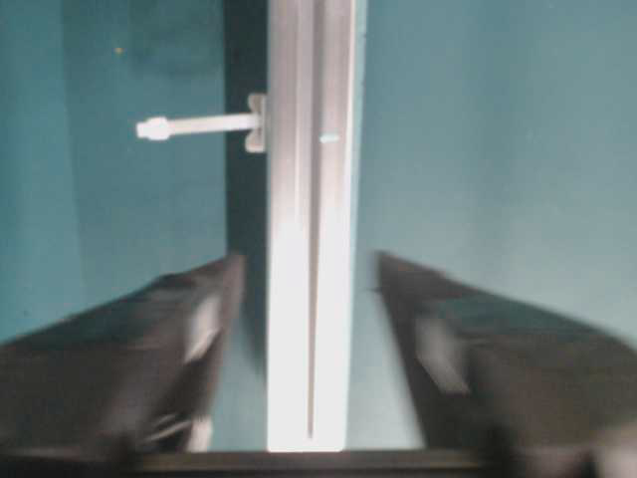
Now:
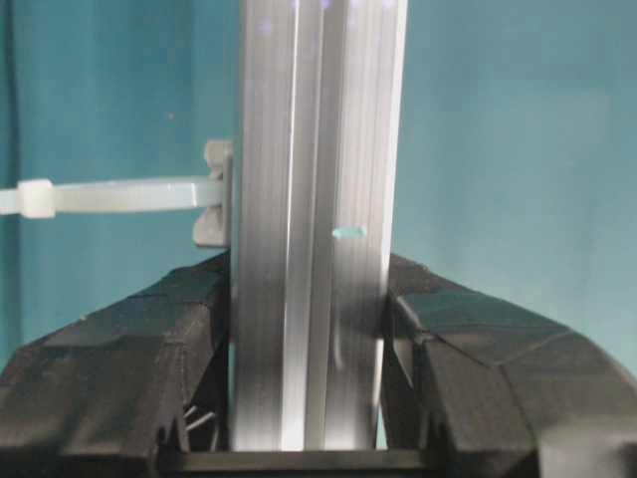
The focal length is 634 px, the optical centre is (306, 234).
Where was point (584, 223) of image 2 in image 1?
out of view
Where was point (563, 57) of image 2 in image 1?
[631, 18]
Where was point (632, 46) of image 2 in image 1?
out of view
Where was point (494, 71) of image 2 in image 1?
[541, 38]
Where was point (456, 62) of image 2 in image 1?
[491, 28]
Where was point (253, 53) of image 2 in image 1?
moved
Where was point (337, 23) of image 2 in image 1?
out of view
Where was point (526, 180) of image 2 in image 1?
[586, 181]
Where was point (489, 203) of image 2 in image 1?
[539, 213]
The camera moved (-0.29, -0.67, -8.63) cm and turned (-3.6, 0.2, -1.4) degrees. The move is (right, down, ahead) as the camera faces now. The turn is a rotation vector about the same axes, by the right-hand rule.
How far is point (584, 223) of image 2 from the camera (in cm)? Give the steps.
In image 1: out of view, so can't triangulate
Depth ≈ 36.6 cm
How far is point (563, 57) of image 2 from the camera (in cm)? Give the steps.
In image 1: (631, 18)
Lens distortion: small
Corrected for the turn = (631, 18) rotated by (3.6, -0.2, 1.4) degrees = (642, -19)
Shift in x = 642 - 563 = 79 px
Pixels from centre = 642 - 306 = 336 px
Depth = (focal length × move right - pixels from centre × move ahead) / shift = (634 × (-0.29) - 336 × (-8.63)) / 79 = (-183.86 - (-2899.68)) / 79 = 2715.82 / 79 = 34.4 cm
